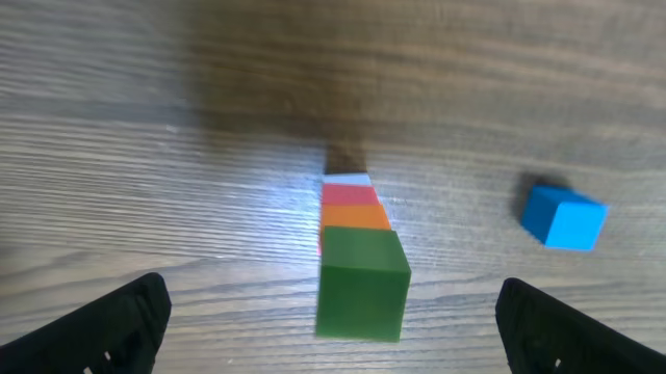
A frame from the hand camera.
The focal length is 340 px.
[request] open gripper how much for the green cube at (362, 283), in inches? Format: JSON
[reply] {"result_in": 1.0}
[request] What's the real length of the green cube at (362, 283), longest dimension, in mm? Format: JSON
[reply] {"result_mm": 35}
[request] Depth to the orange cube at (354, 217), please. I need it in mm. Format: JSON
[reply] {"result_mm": 130}
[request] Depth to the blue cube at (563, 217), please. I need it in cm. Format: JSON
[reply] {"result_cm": 17.6}
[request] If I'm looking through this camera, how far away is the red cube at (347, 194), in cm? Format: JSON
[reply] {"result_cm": 15.6}
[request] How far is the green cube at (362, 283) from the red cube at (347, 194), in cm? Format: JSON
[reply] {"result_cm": 6.4}
